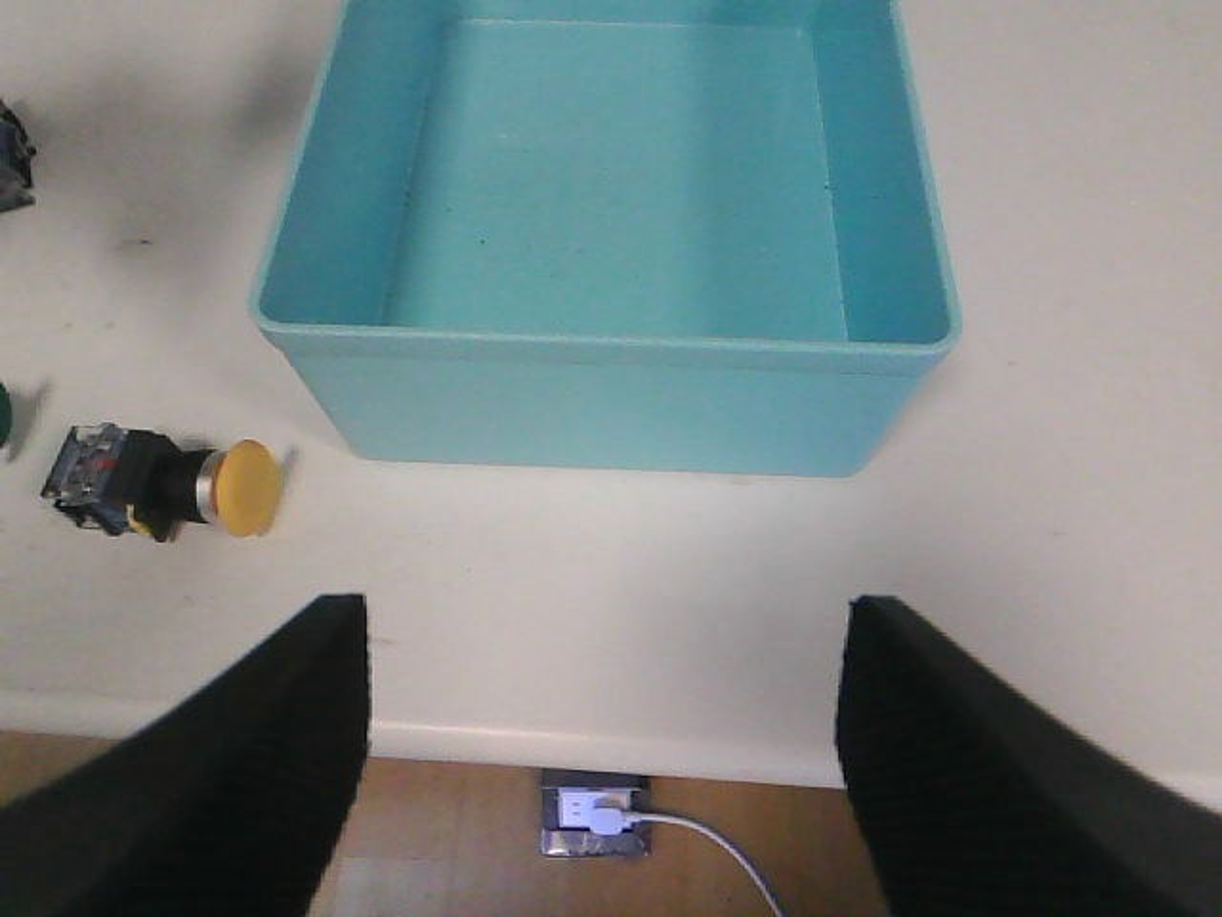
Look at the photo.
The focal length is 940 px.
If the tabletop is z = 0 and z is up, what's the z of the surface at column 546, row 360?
It's 8.8 cm up.
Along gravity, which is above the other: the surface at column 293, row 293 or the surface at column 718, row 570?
It's the surface at column 293, row 293.
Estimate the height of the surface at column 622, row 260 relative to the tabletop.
Its height is 0.0 cm.
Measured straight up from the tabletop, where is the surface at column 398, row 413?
Its height is 4.6 cm.
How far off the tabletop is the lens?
The camera is at 35.0 cm.
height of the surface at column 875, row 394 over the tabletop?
It's 7.4 cm up.
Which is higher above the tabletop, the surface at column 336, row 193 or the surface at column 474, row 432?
It's the surface at column 336, row 193.
